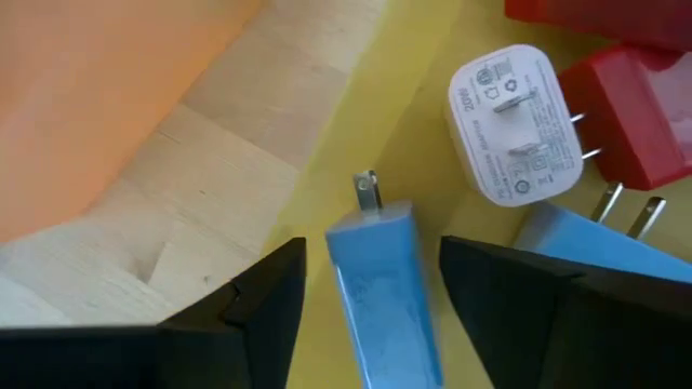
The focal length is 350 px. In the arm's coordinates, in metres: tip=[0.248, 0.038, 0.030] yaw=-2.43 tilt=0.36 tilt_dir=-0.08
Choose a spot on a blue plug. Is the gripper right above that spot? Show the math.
Blue plug: pixel (381, 283)
Where the gripper would land: (377, 252)
Error right in the image ≈ 0.002 m
Error up in the image ≈ -0.008 m
Image right, in the arm's axes = (cos(yaw), sin(yaw)) = (cos(-2.43), sin(-2.43)) = (-0.757, -0.653)
Image up, in the arm's axes = (-sin(yaw), cos(yaw)) = (0.653, -0.757)
Move = error right * image right + error up * image up = 0.002 * (-0.757, -0.653) + (-0.008) * (0.653, -0.757) = (-0.007, 0.005) m
New position = tip + move = (0.248, 0.038) + (-0.007, 0.005) = (0.241, 0.043) m
Length of the move = sqrt((-0.007)^2 + 0.005^2) = 0.009 m
Lined up (within 0.02 m)? 0.009 < 0.02, so yes
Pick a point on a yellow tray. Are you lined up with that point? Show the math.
Yellow tray: pixel (434, 141)
Where the gripper would land: (377, 252)
Error right in the image ≈ 0.015 m
Error up in the image ≈ 0.036 m
Image right, in the arm's axes = (cos(yaw), sin(yaw)) = (cos(-2.43), sin(-2.43)) = (-0.757, -0.653)
Image up, in the arm's axes = (-sin(yaw), cos(yaw)) = (0.653, -0.757)
Move = error right * image right + error up * image up = 0.015 * (-0.757, -0.653) + 0.036 * (0.653, -0.757) = (0.012, -0.037) m
New position = tip + move = (0.248, 0.038) + (0.012, -0.037) = (0.260, 0.001) m
Length of the move = sqrt(0.012^2 + (-0.037)^2) = 0.039 m
Lined up (within 0.02 m)? 0.039 >= 0.02, so no
